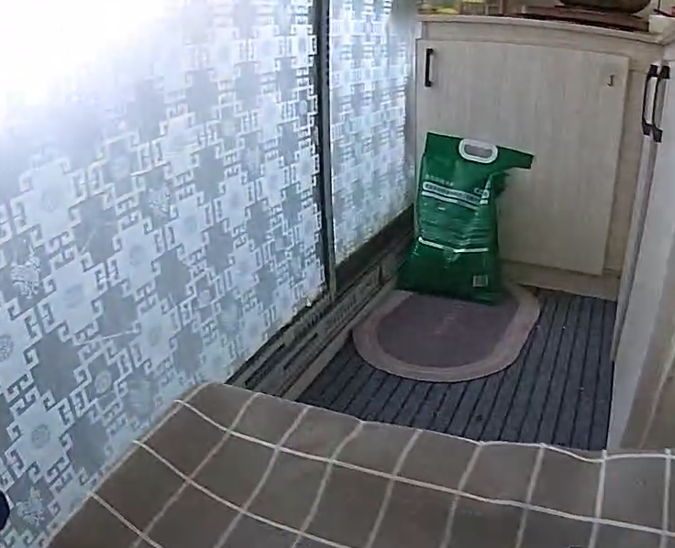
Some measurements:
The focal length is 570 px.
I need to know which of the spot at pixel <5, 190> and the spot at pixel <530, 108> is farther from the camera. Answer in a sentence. From the camera's viewpoint, the farther of the spot at pixel <5, 190> and the spot at pixel <530, 108> is the spot at pixel <530, 108>.
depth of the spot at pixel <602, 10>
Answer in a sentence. The estimated depth of the spot at pixel <602, 10> from the camera is 1.29 metres.
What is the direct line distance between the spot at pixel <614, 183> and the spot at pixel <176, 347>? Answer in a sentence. The 3D distance between the spot at pixel <614, 183> and the spot at pixel <176, 347> comes to 1.08 metres.
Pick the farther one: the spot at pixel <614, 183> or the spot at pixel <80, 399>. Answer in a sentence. Of the spot at pixel <614, 183> and the spot at pixel <80, 399>, the more remote from the camera is the spot at pixel <614, 183>.
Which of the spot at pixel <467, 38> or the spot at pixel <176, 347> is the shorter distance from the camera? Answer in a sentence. For the spot at pixel <467, 38> versus the spot at pixel <176, 347>, closer to the camera is the spot at pixel <176, 347>.
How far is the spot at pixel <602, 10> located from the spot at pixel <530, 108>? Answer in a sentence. Between the spot at pixel <602, 10> and the spot at pixel <530, 108>, the distance is 0.38 metres.
